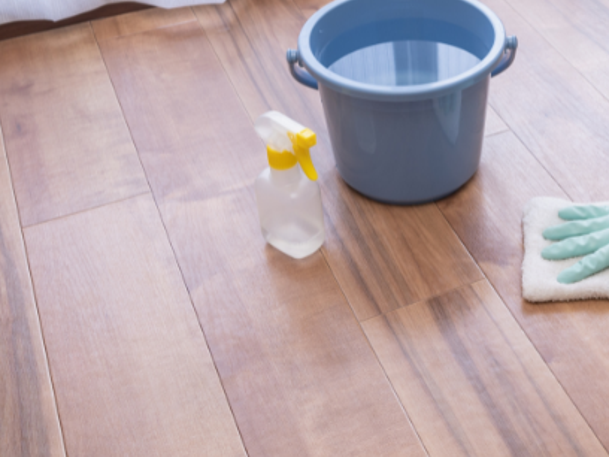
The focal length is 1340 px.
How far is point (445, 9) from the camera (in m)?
1.760
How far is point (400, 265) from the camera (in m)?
1.674
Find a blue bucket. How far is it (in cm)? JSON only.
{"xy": [403, 85], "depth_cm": 175.5}
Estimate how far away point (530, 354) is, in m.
1.570
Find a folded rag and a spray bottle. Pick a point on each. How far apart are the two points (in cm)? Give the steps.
Folded rag: pixel (608, 280), depth ≈ 163.9 cm
Spray bottle: pixel (288, 187), depth ≈ 161.6 cm
Difference across the image ≈ 40.3 cm
Depth difference = 163.9 - 161.6 = 2.3 cm
Straight-line distance = √(difference across the image² + depth difference²) = √(40.3² + 2.3²) = 40.4 cm
